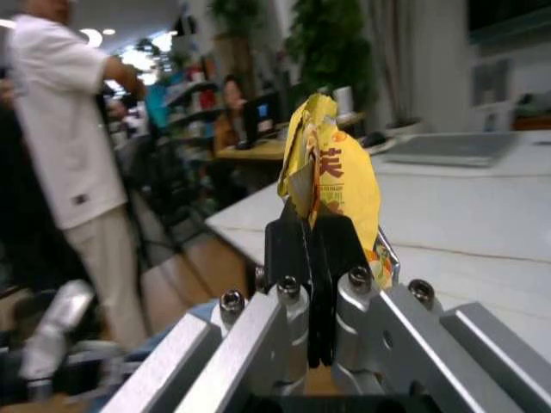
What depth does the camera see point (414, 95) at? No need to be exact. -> ~2.6 metres.
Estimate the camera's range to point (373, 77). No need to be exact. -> ~3.1 metres.
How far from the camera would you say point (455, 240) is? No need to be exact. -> ~0.5 metres.
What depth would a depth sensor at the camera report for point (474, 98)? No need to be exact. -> ~1.8 metres.
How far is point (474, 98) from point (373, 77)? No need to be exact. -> ~1.4 metres.
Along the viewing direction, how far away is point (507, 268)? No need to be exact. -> ~0.4 metres.
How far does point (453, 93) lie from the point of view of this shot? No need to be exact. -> ~2.4 metres.
